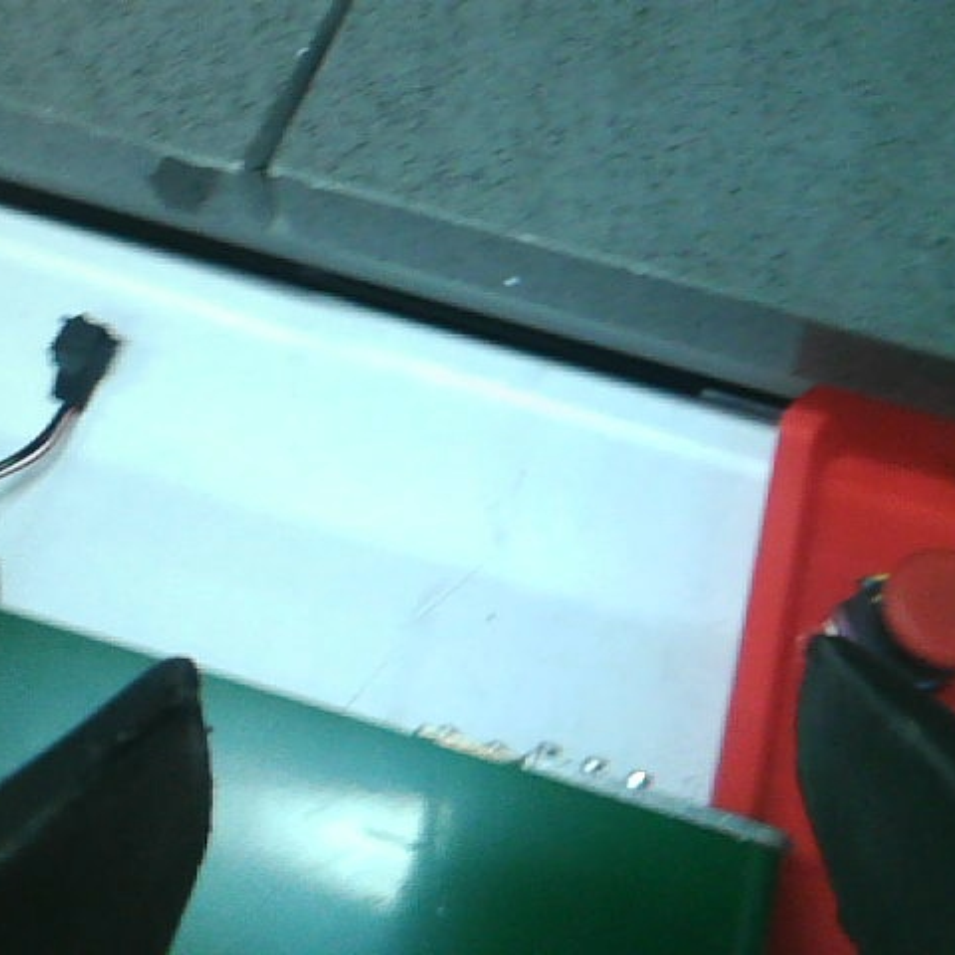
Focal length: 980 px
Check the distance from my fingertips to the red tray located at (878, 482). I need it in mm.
317 mm.
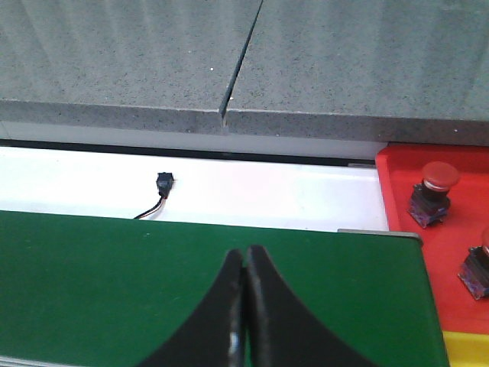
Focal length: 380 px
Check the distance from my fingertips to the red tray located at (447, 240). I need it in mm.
406 mm.
